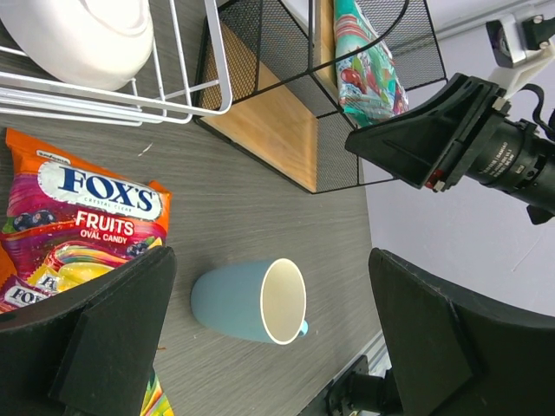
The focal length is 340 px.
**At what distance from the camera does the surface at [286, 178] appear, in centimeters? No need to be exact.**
The surface at [286, 178] sits 56 centimeters from the camera.

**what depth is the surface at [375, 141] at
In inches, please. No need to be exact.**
The distance from the camera to the surface at [375, 141] is 12 inches.

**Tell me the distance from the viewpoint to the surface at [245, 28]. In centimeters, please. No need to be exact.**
The surface at [245, 28] appears at a camera distance of 44 centimeters.

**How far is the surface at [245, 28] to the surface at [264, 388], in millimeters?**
The distance of the surface at [245, 28] from the surface at [264, 388] is about 476 millimeters.

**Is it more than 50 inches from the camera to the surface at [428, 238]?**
Nope.

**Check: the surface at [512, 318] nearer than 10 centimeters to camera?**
Yep.

